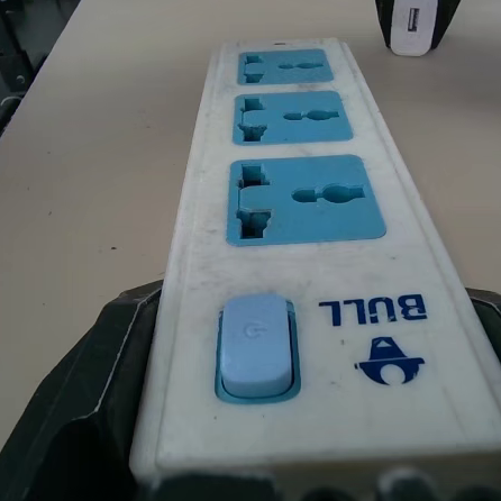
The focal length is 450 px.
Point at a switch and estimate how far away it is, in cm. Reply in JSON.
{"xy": [255, 346], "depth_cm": 6.6}
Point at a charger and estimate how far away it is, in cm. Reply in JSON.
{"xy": [411, 16], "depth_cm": 23.1}
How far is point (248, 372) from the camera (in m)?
0.063
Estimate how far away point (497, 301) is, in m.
0.078
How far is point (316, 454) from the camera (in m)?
0.059
